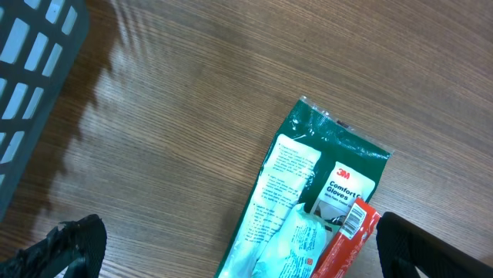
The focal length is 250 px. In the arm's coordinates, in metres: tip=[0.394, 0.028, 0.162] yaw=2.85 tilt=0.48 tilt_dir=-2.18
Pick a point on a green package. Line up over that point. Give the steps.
Green package: at (300, 192)
Where the gripper would land: (219, 170)
Gap right in the image ≈ 0.085 m
Gap up in the image ≈ -0.022 m
Image right, in the arm's axes = (cos(yaw), sin(yaw)) = (cos(2.85), sin(2.85)) = (-0.958, 0.287)
Image up, in the arm's axes = (-sin(yaw), cos(yaw)) = (-0.287, -0.958)
Move = gap right * image right + gap up * image up = 0.085 * (-0.958, 0.287) + (-0.022) * (-0.287, -0.958) = (-0.075, 0.045) m
New position = tip + move = (0.394, 0.028) + (-0.075, 0.045) = (0.319, 0.073) m
Length of the move = sqrt((-0.075)^2 + 0.045^2) = 0.087 m
Already lined up (within 0.02 m)? 0.087 >= 0.02, so no
